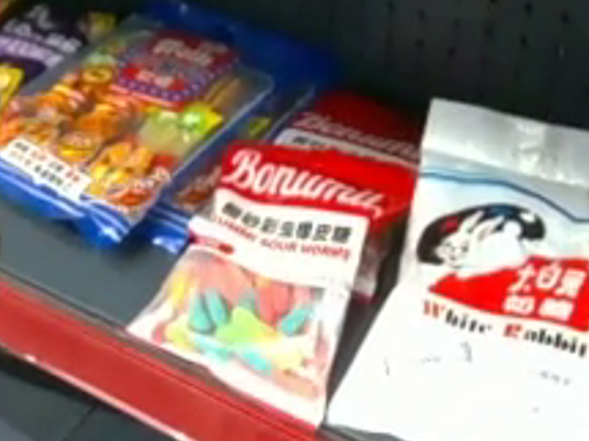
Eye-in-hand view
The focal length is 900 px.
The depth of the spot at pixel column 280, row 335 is 19.8 in.
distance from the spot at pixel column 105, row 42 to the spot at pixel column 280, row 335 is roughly 12.3 in
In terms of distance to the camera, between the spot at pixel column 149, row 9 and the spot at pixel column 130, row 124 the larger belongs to the spot at pixel column 149, row 9.
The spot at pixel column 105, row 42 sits 27.4 in from the camera.
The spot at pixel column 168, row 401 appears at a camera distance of 20.3 in.
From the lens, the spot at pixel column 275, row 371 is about 19.4 in away.
